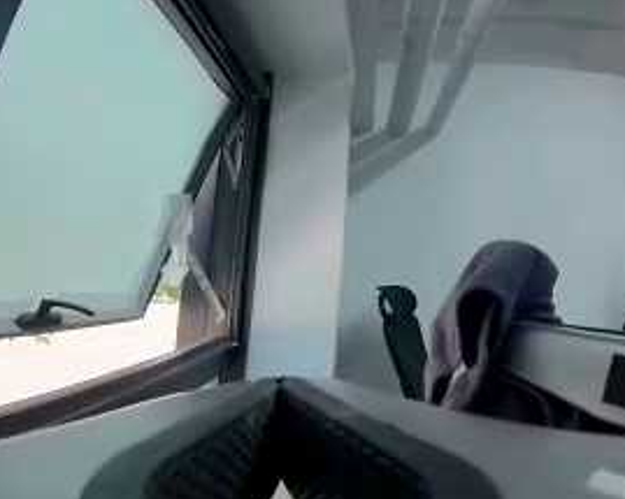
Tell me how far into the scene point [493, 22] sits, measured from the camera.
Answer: 1042 mm
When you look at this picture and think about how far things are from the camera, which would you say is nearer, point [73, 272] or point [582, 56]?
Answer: Point [73, 272]
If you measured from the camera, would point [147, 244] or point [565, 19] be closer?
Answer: Point [147, 244]
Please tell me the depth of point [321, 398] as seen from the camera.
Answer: 99 mm
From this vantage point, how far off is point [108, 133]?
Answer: 663 mm
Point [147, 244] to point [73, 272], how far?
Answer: 265 mm
